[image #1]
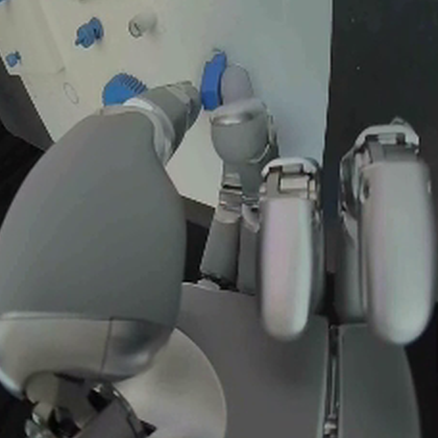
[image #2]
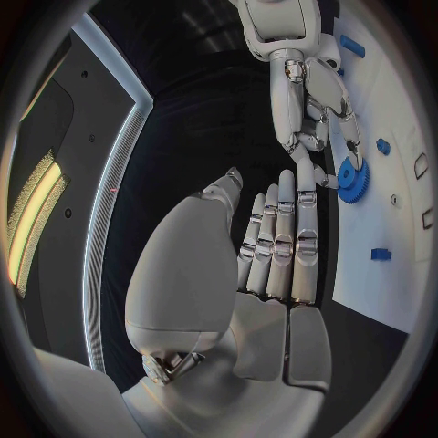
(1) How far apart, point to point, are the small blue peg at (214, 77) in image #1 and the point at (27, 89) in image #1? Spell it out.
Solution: Twelve inches
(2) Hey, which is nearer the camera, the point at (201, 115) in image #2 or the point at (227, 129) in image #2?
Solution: The point at (227, 129) in image #2
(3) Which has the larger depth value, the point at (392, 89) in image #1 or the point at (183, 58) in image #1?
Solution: The point at (183, 58) in image #1
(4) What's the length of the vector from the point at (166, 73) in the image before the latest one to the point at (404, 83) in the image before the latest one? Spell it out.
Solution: Five inches
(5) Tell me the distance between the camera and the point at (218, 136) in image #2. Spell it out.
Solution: Twenty-seven inches
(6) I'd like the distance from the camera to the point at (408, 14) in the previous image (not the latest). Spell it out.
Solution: Three inches
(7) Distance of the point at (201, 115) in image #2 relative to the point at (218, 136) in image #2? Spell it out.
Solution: Ten inches
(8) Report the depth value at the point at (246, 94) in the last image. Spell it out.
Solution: Twenty-seven inches
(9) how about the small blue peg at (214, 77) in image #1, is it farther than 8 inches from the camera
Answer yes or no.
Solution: No
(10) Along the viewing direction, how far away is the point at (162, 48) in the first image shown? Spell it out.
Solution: Six inches
